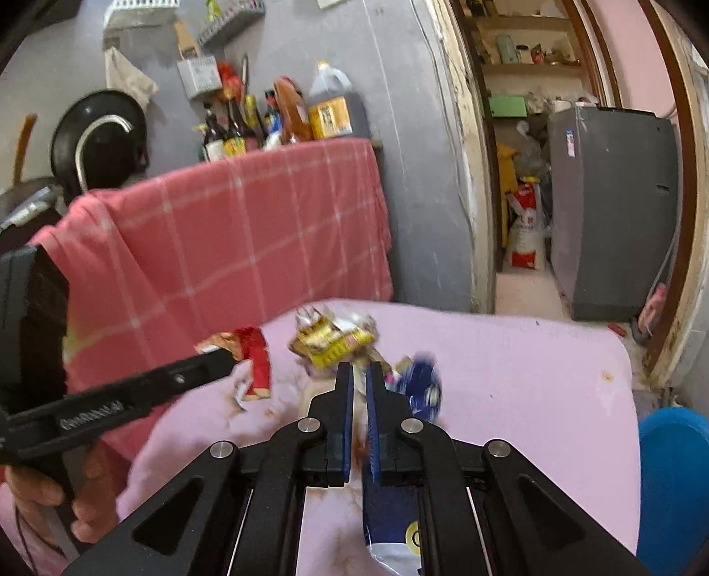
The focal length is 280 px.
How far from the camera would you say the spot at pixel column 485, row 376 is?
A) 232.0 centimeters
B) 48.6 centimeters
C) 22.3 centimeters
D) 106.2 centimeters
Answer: C) 22.3 centimeters
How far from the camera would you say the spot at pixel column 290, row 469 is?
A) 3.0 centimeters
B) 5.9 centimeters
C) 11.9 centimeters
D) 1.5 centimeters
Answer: B) 5.9 centimeters
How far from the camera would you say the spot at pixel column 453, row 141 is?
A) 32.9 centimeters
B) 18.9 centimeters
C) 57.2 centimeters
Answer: C) 57.2 centimeters
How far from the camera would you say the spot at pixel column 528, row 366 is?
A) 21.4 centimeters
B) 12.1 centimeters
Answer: A) 21.4 centimeters
